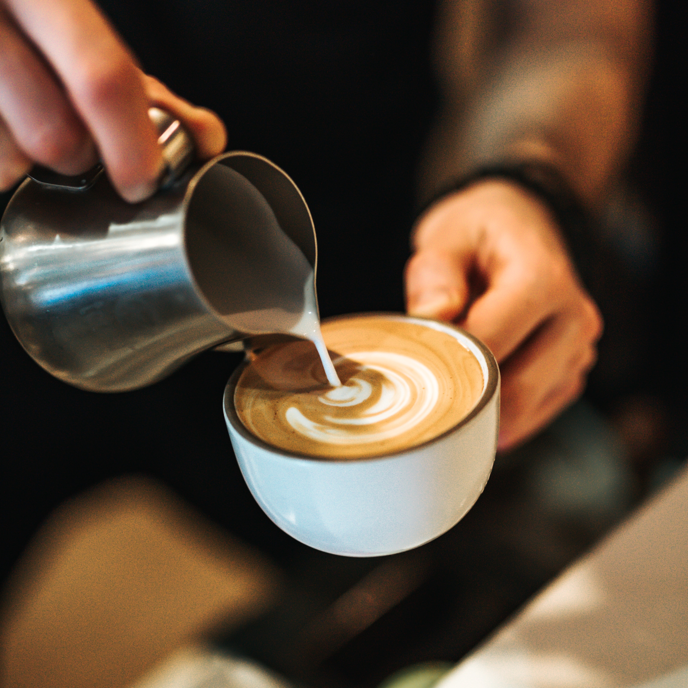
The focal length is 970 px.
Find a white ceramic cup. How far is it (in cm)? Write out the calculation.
Position in the image: (380, 481)
Opposite edges: (261, 506), (496, 446)
Apparent span = sqrt((496 - 261)**2 + (506 - 446)**2) = 243 px
Actual span ~ 8.4 cm
Depth = focal length * actual span / apparent span = 970 * 8.4 / 243 = 33.5 cm
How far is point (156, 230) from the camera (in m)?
0.304
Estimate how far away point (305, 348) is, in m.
0.417
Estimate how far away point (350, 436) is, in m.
0.361
